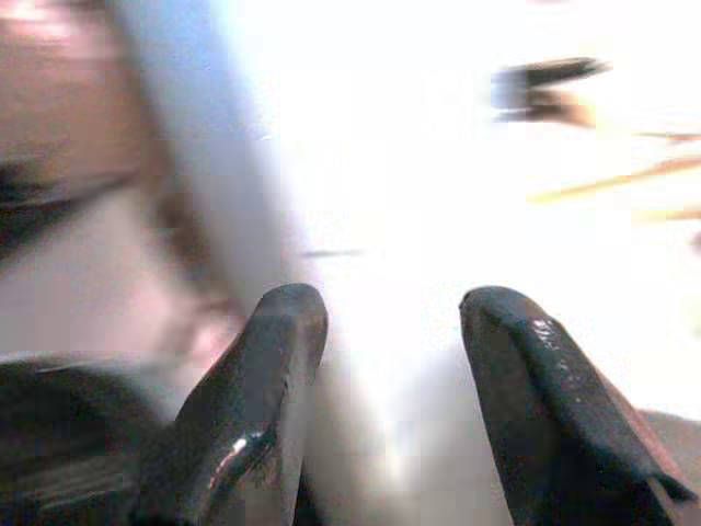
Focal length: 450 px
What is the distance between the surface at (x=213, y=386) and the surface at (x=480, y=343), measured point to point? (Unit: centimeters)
5.2
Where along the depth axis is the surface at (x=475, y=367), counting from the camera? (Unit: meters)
0.094
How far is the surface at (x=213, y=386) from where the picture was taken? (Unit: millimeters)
64
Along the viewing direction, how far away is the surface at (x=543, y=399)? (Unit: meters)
0.063
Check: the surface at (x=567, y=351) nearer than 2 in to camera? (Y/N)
N
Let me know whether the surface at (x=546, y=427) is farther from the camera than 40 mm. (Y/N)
Y
